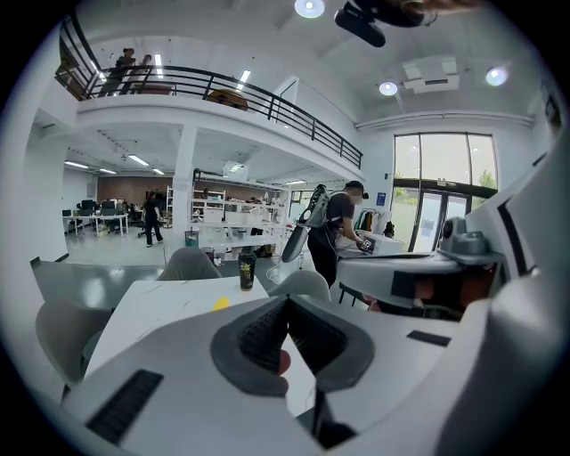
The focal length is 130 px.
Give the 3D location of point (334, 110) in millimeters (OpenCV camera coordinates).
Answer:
(1569, -3718, 3272)

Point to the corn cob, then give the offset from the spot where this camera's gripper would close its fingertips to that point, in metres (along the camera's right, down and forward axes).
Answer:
(220, 304), offset (-0.255, 0.238, 0.338)

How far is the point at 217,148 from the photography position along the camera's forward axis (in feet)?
9.974

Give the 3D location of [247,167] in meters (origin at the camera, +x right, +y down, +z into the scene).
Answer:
(-0.693, -1.130, 2.313)

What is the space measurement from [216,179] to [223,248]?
1.307m

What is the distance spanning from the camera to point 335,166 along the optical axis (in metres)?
3.363

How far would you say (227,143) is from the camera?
2816 mm

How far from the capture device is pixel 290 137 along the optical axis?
2.433m

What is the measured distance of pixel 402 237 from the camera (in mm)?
3487

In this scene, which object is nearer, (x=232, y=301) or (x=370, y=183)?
(x=232, y=301)

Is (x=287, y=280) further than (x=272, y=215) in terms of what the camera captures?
No

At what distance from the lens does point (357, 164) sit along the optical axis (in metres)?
4.241

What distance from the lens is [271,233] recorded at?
3548 millimetres

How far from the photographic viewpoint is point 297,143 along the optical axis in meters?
2.620

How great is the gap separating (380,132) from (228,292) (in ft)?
19.902

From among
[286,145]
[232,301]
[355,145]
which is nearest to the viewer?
[232,301]

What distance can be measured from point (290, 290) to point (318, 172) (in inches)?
152.93

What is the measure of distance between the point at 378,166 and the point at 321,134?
2.382m
